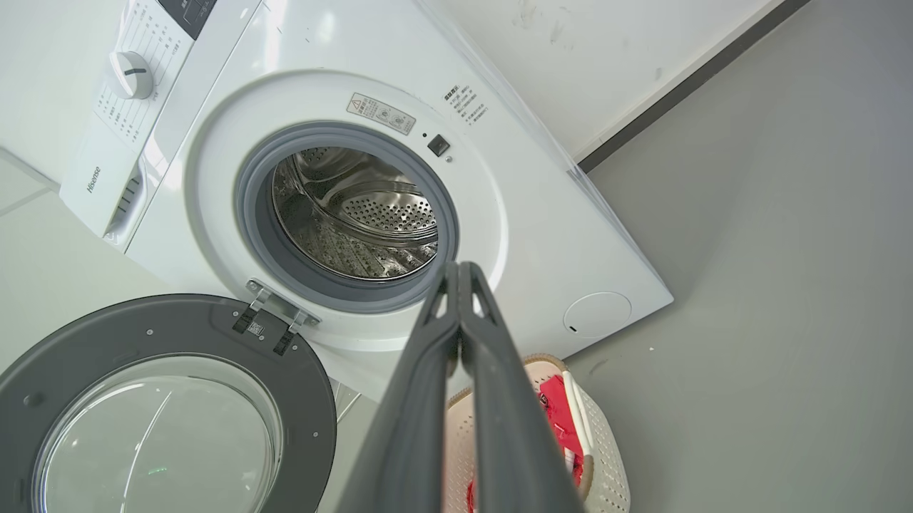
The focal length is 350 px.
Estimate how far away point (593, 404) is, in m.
0.50
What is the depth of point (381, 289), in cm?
65.6
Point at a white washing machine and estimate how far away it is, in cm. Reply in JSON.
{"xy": [324, 102], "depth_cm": 42.8}
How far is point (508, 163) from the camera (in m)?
0.44
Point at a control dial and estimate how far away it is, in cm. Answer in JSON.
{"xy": [128, 73], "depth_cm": 40.2}
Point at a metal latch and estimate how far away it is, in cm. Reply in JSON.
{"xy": [271, 301], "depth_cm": 61.4}
